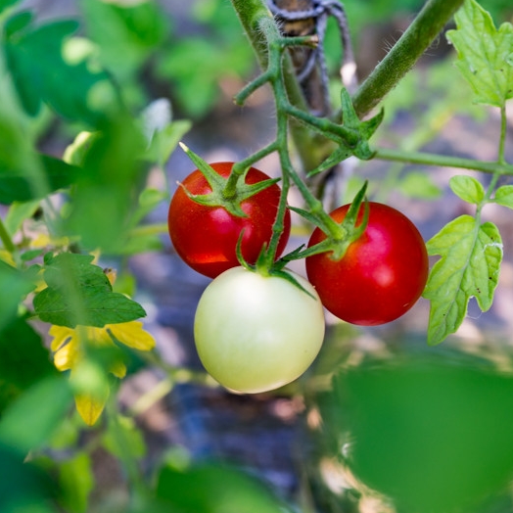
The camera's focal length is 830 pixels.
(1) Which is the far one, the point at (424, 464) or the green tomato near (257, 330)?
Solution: green tomato near (257, 330)
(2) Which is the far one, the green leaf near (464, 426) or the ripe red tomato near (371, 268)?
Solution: ripe red tomato
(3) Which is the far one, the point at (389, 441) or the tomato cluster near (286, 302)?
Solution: tomato cluster near (286, 302)
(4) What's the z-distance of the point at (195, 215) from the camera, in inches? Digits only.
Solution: 8.6
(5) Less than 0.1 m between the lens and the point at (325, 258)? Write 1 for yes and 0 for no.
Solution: 0
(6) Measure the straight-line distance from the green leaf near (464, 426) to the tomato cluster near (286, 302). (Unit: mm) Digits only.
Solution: 82
